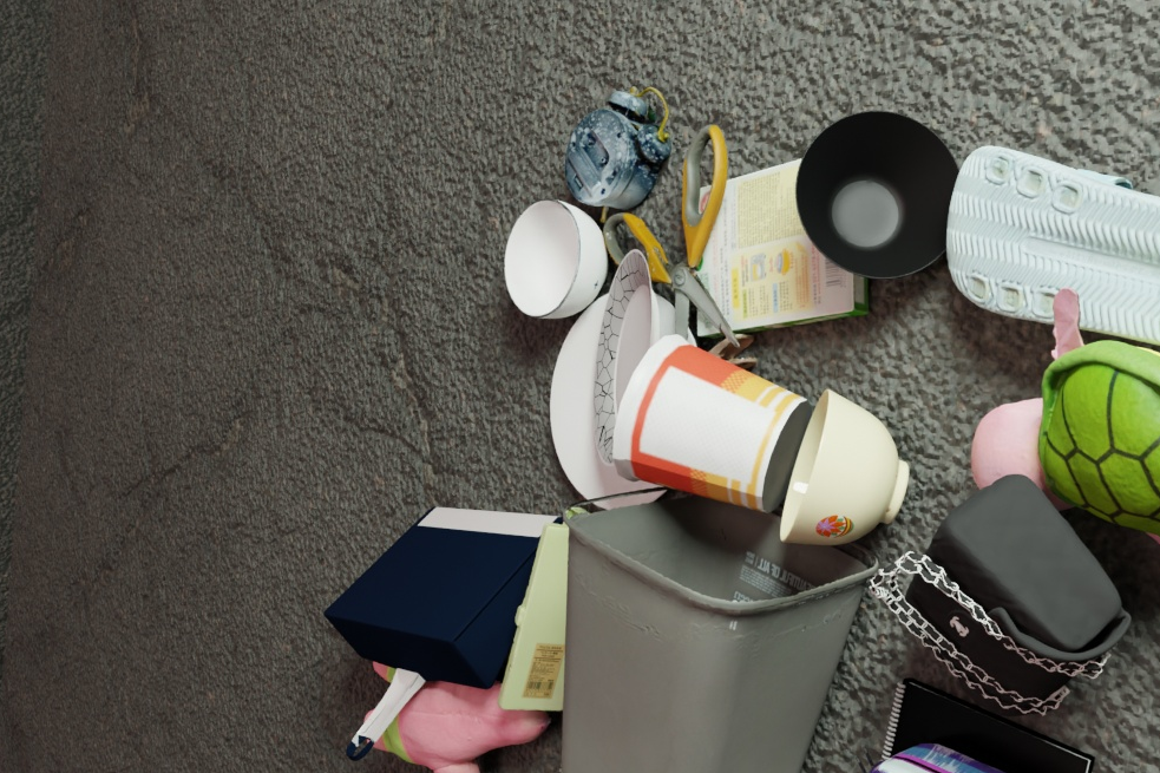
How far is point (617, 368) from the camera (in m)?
0.939
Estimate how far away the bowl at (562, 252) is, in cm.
104.8
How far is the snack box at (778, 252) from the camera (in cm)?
89.4
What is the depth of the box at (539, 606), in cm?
104.7
